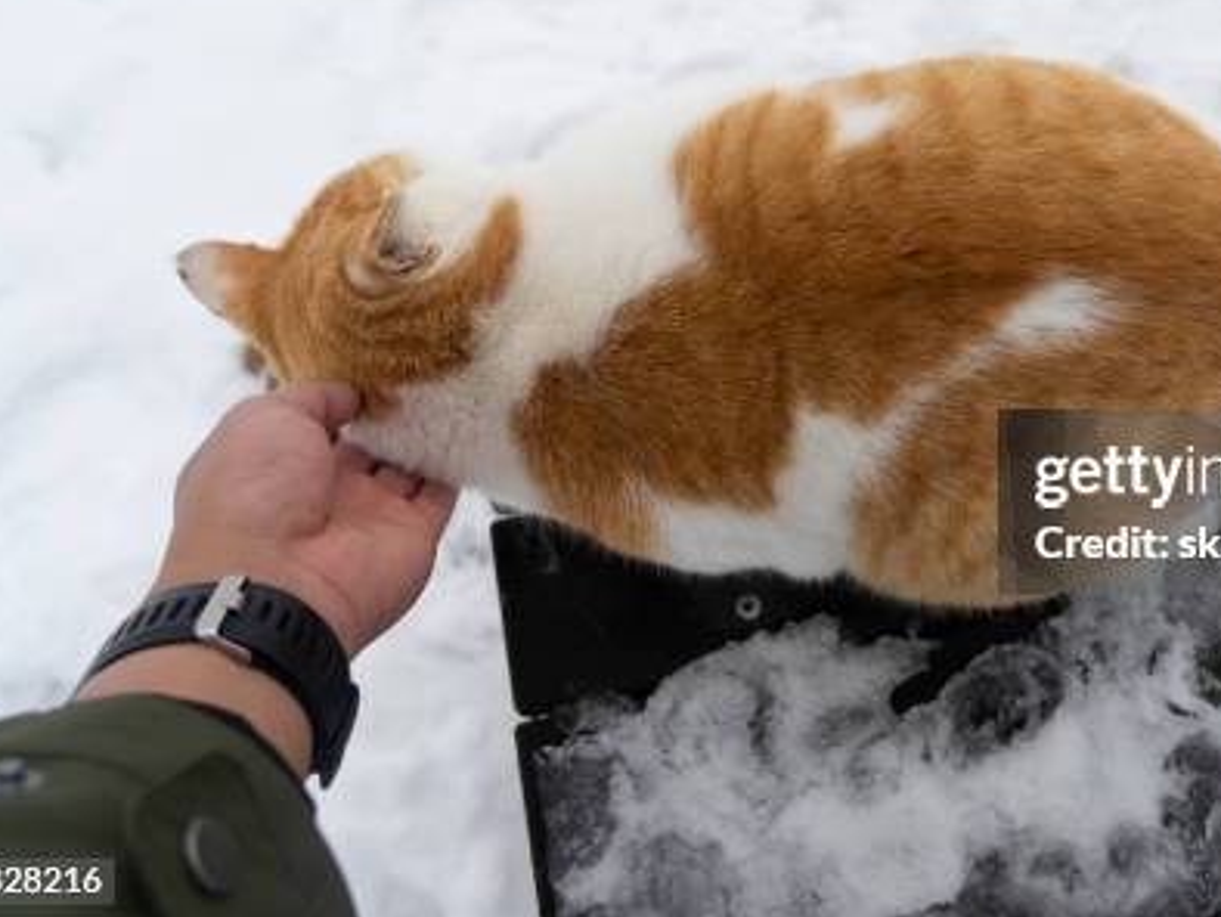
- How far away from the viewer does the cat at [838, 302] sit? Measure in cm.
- About 46.5 centimeters
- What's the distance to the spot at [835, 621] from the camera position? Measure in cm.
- About 55.9 centimeters
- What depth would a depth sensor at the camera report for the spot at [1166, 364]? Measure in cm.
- About 46.8 centimeters
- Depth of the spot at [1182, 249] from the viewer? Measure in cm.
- About 46.9 centimeters
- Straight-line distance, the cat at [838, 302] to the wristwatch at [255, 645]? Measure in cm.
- About 21.0 centimeters
